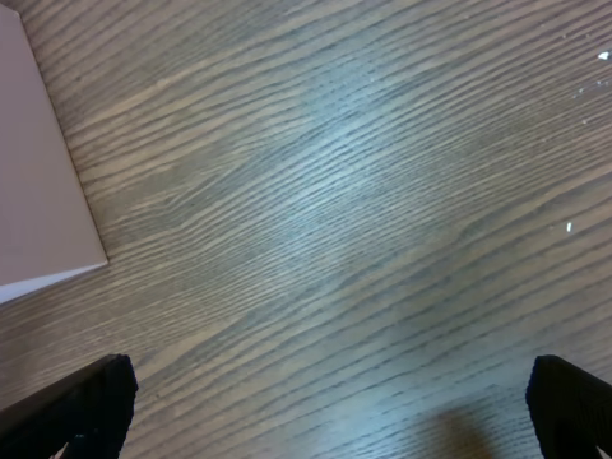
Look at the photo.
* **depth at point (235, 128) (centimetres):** 26.9
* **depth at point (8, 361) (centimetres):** 31.3
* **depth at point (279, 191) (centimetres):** 26.6
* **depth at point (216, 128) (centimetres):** 27.2
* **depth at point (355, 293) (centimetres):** 26.0
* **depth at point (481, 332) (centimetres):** 24.6
